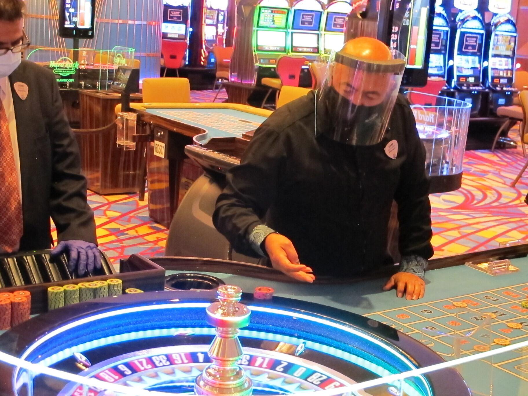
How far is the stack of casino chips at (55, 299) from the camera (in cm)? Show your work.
Edges: (55, 286), (55, 308)
Real size ≈ 4.0 cm
Apparent size = 308 - 286 = 22 px
Focal length ≈ 670 px
Depth = focal length × real size / apparent size = 670 × 4.0 / 22 = 121.8 cm
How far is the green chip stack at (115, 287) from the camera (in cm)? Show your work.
Edges: (114, 278), (114, 296)
Real size ≈ 3.3 cm
Apparent size = 296 - 278 = 18 px
Depth = focal length × real size / apparent size = 670 × 3.3 / 18 = 122.8 cm
